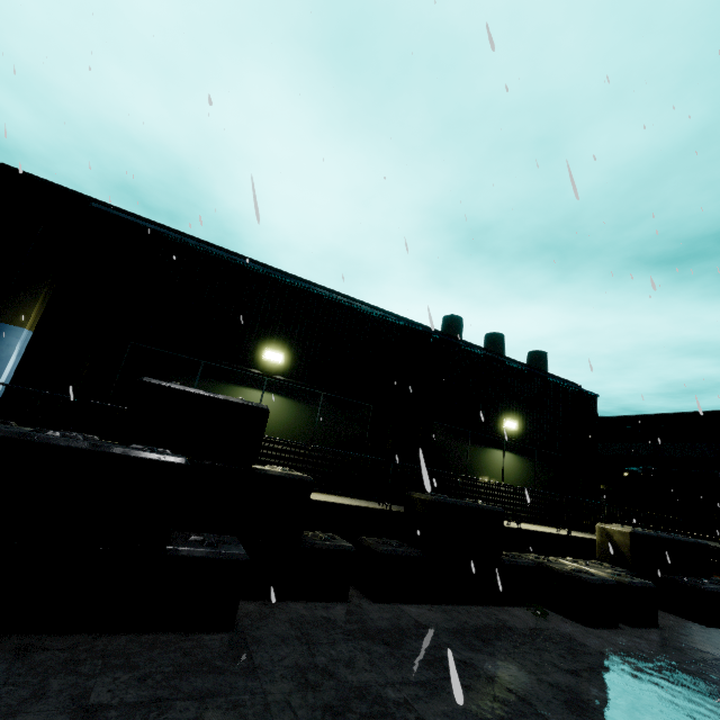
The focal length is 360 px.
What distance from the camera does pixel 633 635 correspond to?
22.5 feet

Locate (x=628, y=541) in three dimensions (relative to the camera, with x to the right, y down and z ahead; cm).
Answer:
(707, 479, 948)

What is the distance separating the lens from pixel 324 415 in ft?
30.7

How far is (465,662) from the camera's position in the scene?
4551 mm

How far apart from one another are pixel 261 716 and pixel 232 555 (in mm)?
1765

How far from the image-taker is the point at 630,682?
481 centimetres

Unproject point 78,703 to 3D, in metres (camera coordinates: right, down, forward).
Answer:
(-2.16, 2.63, 2.76)

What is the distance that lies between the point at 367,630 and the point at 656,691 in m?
3.81

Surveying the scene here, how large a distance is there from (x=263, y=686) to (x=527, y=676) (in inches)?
129

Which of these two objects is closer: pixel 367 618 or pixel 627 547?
pixel 367 618

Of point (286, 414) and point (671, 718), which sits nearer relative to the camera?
point (671, 718)

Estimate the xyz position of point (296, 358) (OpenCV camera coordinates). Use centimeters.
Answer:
(-162, -4, 920)

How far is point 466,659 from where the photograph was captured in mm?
4617

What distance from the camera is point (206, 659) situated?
11.9 feet

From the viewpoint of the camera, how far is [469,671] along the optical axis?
4.34 metres

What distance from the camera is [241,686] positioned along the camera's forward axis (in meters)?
3.30

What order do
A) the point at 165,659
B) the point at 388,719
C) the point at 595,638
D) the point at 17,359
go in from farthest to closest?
1. the point at 17,359
2. the point at 595,638
3. the point at 165,659
4. the point at 388,719

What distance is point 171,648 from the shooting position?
12.2 feet

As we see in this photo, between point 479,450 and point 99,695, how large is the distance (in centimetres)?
1035

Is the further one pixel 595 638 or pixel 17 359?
pixel 17 359

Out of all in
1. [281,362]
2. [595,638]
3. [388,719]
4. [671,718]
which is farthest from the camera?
[281,362]

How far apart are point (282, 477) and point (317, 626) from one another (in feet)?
6.78

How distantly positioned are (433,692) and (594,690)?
2.29m
